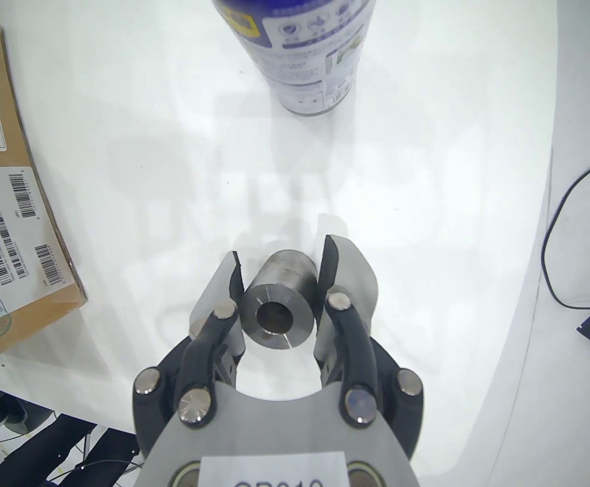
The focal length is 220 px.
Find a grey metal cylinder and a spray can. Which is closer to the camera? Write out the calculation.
Grey metal cylinder: at (277, 303), depth ≈ 10.0 cm
Spray can: at (306, 46), depth ≈ 5.4 cm
Compare the depths: 5.4 < 10.0
Answer: spray can
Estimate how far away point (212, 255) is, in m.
0.162
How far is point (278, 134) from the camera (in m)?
0.129
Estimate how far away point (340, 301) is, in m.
0.085
